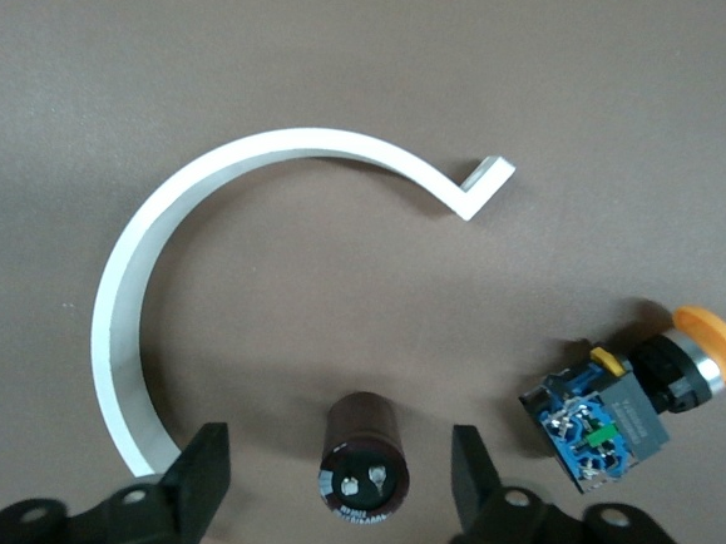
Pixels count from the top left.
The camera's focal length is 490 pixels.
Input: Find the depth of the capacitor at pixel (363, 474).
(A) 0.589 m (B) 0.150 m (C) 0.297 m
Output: B
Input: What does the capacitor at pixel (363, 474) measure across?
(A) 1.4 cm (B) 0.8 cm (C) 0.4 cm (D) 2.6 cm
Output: D
